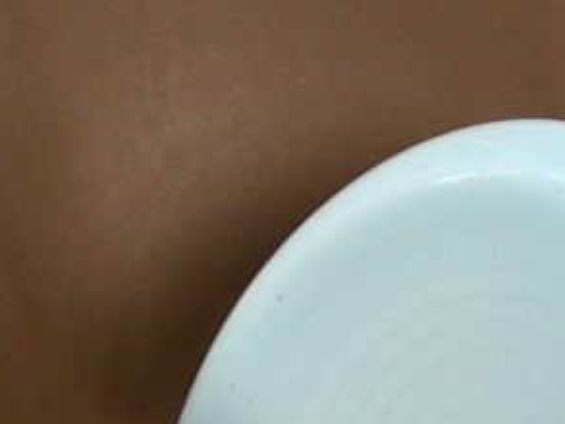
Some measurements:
How far off is point column 511, row 315 from whoever took this picture? Use a full sentence.
Answer:
The depth of point column 511, row 315 is 18.4cm.
How far off is point column 153, row 245 from whoever took this picture? Use a full sentence.
Answer:
The depth of point column 153, row 245 is 22.5cm.
How far off is point column 267, row 226 from whoever took this picture? Use a full sentence.
Answer:
The depth of point column 267, row 226 is 23.5cm.
How far off is point column 243, row 396 from whoever took this picture? Use a full sentence.
Answer:
The depth of point column 243, row 396 is 15.7cm.
How far off is point column 240, row 114 from whoever took this picture? Use a full sentence.
Answer:
The depth of point column 240, row 114 is 23.3cm.
How far off is point column 552, row 365 from whoever took this picture? Use a full sentence.
Answer:
The depth of point column 552, row 365 is 19.0cm.
How far into the scene is point column 506, row 295, counting from the camera? Use a full sentence.
Answer:
The distance from the camera to point column 506, row 295 is 18.2cm.
What is the distance between point column 240, row 114 and point column 267, row 226, measured point to point? Use a full sentence.
Answer:
The actual distance between point column 240, row 114 and point column 267, row 226 is close to 3.5cm.
